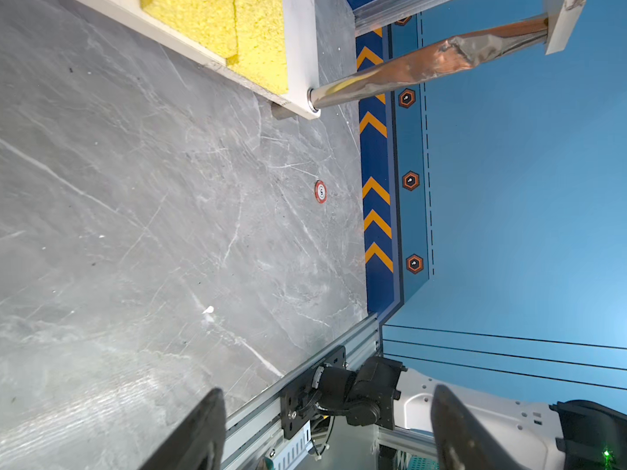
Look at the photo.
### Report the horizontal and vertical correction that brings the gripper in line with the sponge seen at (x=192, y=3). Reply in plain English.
To point right at the sponge seen at (x=192, y=3), I need to shift 10.3 cm to the left and 13.6 cm up.

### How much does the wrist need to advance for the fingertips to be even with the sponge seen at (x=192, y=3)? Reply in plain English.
The remaining forward travel before the fingers are even with the sponge seen at (x=192, y=3) is 22.1 cm.

